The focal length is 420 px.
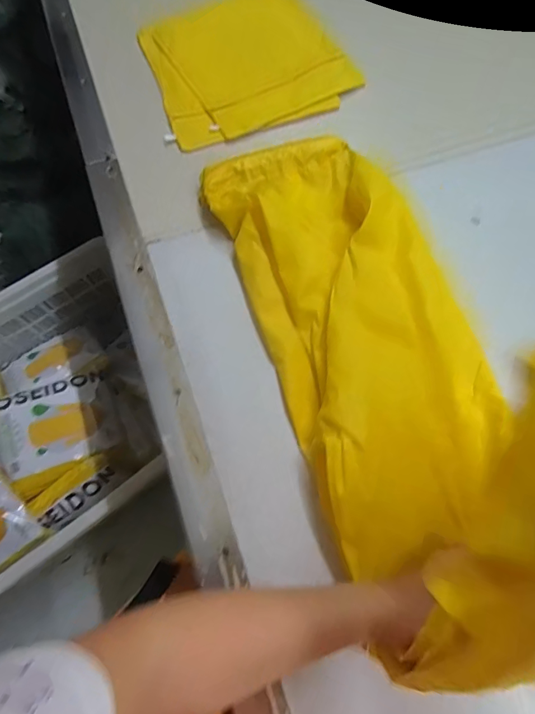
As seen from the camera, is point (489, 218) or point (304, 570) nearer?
point (304, 570)

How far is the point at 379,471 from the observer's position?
40.7 centimetres

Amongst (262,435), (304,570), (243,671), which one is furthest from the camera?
(262,435)

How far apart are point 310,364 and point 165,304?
0.666ft

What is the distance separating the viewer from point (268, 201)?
568mm

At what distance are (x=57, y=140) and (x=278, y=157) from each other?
0.739 metres

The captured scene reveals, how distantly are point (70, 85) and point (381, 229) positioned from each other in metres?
0.575

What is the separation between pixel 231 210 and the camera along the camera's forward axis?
1.825 feet

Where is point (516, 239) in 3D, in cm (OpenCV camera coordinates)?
(33.4, -15.7, 55.8)

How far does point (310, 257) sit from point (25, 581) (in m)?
1.126

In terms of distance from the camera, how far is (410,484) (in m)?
0.407

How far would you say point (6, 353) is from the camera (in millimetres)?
1122

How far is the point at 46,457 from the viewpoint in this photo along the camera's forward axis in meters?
0.955

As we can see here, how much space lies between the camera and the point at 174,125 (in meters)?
0.651

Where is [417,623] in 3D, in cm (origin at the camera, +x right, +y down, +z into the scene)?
(12.1, 21.5, 34.5)

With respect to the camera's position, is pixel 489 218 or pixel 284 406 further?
pixel 489 218

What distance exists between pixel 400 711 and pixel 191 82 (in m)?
0.850

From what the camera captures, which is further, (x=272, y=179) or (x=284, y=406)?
(x=272, y=179)

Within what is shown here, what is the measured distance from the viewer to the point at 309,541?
1.446 feet

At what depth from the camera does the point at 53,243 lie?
107.6 cm

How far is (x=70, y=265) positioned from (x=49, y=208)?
0.144m

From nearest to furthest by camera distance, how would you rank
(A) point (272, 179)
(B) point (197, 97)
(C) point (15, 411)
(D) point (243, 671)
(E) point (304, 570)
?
(D) point (243, 671) → (E) point (304, 570) → (A) point (272, 179) → (B) point (197, 97) → (C) point (15, 411)

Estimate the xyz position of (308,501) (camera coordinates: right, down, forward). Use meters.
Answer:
(0.044, 0.155, 0.457)
